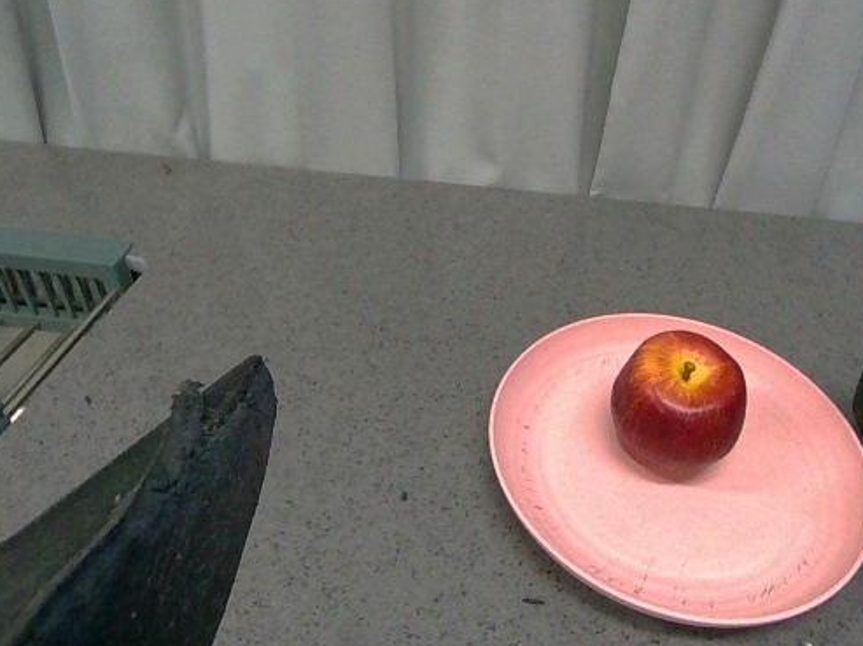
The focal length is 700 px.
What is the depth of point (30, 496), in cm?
40.8
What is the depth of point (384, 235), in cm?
65.2
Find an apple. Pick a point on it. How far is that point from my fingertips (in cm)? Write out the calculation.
Where the fingertips would meet: pixel (563, 379), depth ≈ 10.2 cm
Apple: pixel (678, 394), depth ≈ 39.1 cm
Ahead = object depth - fingertip depth = 39.1 - 10.2 = 28.9 cm
Right of the fingertips ≈ 9.4 cm
Down from the fingertips ≈ 6.1 cm
Distance = √(ahead² + right² + down²) = √(28.9² + 9.4² + 6.1²) = 31.0 cm
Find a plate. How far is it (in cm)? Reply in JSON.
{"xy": [748, 543], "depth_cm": 39.4}
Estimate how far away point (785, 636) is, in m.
0.355
